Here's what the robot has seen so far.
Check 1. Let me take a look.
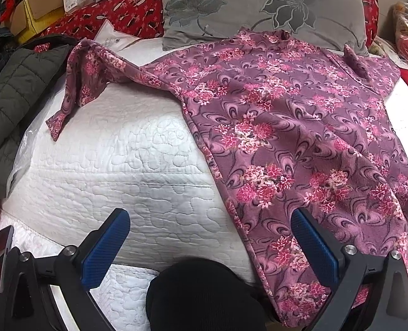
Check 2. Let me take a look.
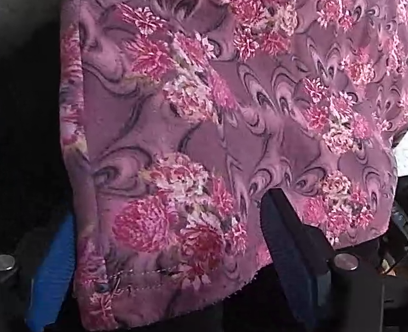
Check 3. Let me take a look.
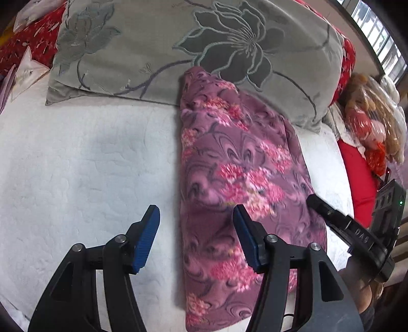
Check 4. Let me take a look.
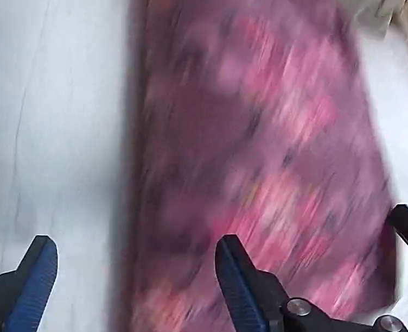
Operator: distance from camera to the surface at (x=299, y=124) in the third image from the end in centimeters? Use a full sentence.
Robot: Along the camera's viewing axis, the surface at (x=299, y=124) in the third image from the end is 20.1 centimeters out.
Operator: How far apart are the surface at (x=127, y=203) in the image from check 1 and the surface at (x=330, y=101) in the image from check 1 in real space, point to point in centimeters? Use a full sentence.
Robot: The 3D distance between the surface at (x=127, y=203) in the image from check 1 and the surface at (x=330, y=101) in the image from check 1 comes to 31.4 centimeters.
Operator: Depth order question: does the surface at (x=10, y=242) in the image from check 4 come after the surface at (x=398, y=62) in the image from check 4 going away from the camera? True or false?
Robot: false
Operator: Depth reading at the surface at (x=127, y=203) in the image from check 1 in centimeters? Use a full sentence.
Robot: The depth at the surface at (x=127, y=203) in the image from check 1 is 21.2 centimeters.
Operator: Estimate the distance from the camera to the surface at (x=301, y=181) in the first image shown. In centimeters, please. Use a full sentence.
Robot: Relative to the camera, the surface at (x=301, y=181) in the first image shown sits at a depth of 18.3 centimeters.
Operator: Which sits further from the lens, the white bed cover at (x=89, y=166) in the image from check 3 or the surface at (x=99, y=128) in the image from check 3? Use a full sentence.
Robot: Comparing the white bed cover at (x=89, y=166) in the image from check 3 and the surface at (x=99, y=128) in the image from check 3, the more distant object is the surface at (x=99, y=128) in the image from check 3.
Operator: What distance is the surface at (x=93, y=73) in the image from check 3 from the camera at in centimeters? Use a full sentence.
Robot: The surface at (x=93, y=73) in the image from check 3 sits 17.6 centimeters from the camera.
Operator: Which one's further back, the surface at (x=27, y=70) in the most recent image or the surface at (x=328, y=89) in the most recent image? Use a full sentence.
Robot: Between the surface at (x=27, y=70) in the most recent image and the surface at (x=328, y=89) in the most recent image, the more distant from the lens is the surface at (x=328, y=89) in the most recent image.
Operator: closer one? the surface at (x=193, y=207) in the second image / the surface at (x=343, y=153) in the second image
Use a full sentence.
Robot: Of the surface at (x=343, y=153) in the second image and the surface at (x=193, y=207) in the second image, the one nearer the lens is the surface at (x=193, y=207) in the second image.
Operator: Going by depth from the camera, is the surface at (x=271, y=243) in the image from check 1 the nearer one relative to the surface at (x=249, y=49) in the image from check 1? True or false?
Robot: true
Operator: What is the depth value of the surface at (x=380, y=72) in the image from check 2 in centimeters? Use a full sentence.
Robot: The surface at (x=380, y=72) in the image from check 2 has a depth from the camera of 29.6 centimeters.
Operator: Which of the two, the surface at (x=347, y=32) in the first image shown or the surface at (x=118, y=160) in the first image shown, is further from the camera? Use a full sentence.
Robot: Between the surface at (x=347, y=32) in the first image shown and the surface at (x=118, y=160) in the first image shown, the greater distance from the camera belongs to the surface at (x=347, y=32) in the first image shown.
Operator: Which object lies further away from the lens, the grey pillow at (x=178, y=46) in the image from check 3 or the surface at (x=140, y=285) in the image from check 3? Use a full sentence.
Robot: As for the grey pillow at (x=178, y=46) in the image from check 3 and the surface at (x=140, y=285) in the image from check 3, the farther away is the grey pillow at (x=178, y=46) in the image from check 3.
